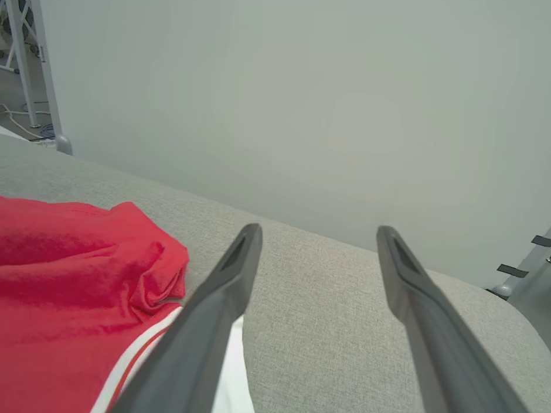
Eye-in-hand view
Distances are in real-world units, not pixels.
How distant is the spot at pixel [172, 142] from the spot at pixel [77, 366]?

56.9 centimetres

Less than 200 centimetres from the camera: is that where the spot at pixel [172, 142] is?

Yep

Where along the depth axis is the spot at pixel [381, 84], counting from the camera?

50.4 centimetres

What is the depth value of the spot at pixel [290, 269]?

36.1 centimetres

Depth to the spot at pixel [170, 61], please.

61.4 centimetres

